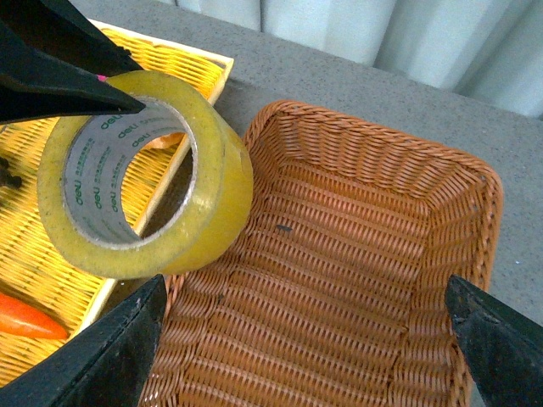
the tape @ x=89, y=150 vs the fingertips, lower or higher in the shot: higher
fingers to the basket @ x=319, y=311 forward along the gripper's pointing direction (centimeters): 14.6
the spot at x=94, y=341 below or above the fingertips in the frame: below
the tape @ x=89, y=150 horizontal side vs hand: left
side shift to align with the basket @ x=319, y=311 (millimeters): 35 right
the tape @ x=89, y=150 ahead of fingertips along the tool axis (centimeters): 11.0
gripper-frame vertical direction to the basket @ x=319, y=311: down
